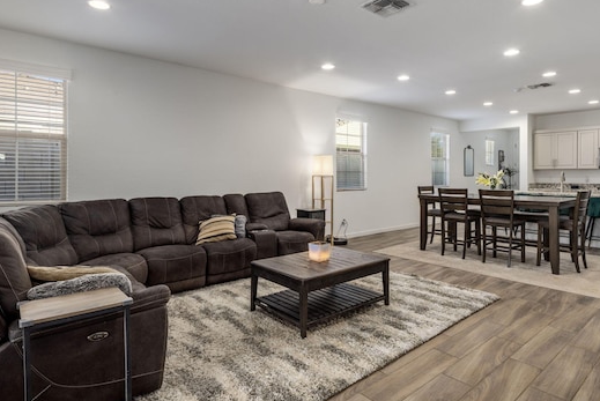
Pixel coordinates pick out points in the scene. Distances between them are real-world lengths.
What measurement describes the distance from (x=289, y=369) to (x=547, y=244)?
4337 millimetres

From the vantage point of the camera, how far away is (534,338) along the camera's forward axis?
262cm

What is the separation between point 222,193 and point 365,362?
3521mm

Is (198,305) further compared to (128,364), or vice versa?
(198,305)

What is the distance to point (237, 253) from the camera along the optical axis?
4.07m

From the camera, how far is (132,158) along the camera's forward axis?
176 inches

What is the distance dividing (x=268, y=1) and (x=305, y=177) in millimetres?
3435

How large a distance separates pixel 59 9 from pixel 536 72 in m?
5.52

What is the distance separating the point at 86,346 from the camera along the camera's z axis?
1.76 meters

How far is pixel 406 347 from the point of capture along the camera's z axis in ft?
8.08

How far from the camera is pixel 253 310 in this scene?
314 cm

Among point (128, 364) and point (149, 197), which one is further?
point (149, 197)

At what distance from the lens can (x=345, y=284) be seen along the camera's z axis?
3.65 meters

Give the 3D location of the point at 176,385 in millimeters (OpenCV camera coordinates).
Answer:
(-692, 1038, 2044)

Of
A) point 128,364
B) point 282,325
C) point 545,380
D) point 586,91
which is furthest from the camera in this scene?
point 586,91

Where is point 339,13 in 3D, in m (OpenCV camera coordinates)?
(0.34, -1.63, 3.26)

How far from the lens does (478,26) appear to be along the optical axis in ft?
11.5

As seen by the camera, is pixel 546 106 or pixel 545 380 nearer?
pixel 545 380

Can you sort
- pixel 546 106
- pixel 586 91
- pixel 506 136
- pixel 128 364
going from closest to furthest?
1. pixel 128 364
2. pixel 586 91
3. pixel 546 106
4. pixel 506 136

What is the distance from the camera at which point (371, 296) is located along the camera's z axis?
3.21m

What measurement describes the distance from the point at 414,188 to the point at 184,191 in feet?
17.8

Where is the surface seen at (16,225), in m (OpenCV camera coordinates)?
(-2.08, 0.19, 2.74)

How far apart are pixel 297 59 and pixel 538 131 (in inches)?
258
